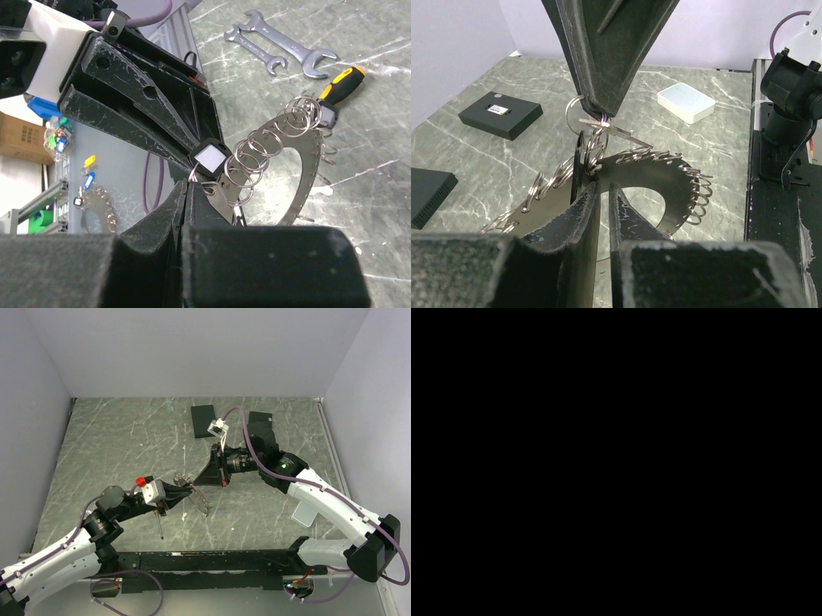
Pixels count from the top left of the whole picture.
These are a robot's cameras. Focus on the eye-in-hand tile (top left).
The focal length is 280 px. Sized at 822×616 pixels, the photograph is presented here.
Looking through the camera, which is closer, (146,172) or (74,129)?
(146,172)

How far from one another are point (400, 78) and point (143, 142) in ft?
1.130

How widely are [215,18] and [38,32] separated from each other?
50.0cm

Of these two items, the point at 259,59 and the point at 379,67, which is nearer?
the point at 379,67

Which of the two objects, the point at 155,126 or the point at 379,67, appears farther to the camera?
the point at 379,67

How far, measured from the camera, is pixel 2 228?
857 mm

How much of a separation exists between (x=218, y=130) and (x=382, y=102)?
268mm

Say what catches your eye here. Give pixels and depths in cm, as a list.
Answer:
- yellow-and-black screwdriver (341, 86): 36.9 cm

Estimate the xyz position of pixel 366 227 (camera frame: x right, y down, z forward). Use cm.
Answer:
(19.1, 8.9, 33.5)

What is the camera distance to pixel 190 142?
18.2cm

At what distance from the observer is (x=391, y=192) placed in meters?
0.329

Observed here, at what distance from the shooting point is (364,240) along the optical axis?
1.092ft

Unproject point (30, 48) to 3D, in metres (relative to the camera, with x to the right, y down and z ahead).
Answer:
(-0.102, -0.061, 0.158)

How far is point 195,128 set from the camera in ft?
0.642

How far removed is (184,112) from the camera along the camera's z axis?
208mm

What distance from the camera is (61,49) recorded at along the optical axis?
17.3 centimetres

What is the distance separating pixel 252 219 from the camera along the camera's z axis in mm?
425

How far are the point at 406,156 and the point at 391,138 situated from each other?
0.092ft
